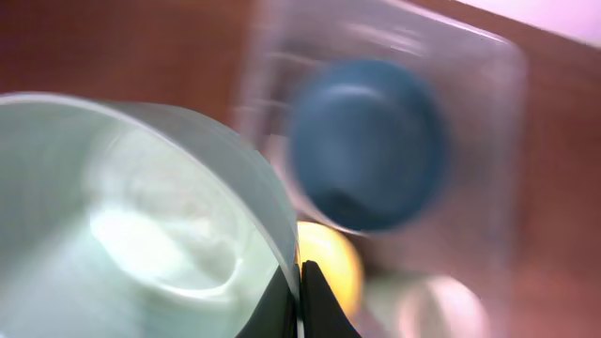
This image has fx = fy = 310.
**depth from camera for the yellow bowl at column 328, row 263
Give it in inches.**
12.7 inches

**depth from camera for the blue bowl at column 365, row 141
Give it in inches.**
15.5 inches

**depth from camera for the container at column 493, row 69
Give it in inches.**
19.8 inches

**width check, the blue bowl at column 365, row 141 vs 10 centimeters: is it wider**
yes

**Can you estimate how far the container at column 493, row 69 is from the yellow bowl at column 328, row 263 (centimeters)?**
43.4 centimeters

